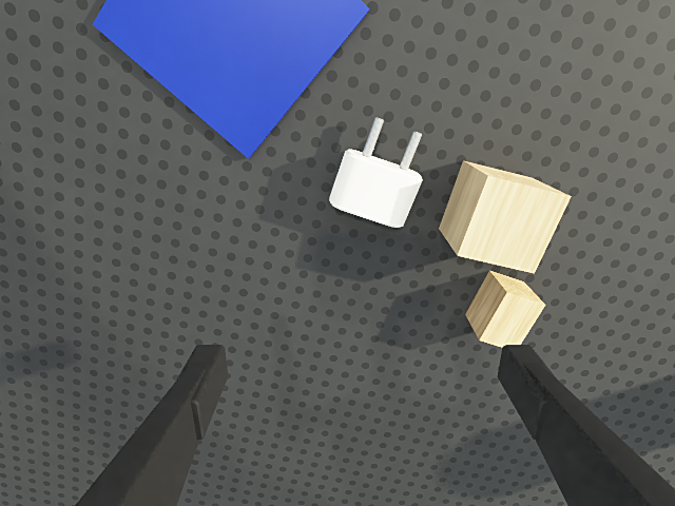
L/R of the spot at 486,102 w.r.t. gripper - Right
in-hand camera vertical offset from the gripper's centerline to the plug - Up by 4.3cm
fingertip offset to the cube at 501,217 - Right by 6.3cm / up by 3.2cm / forward by 5.9cm
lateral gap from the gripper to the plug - Right by 1.0cm
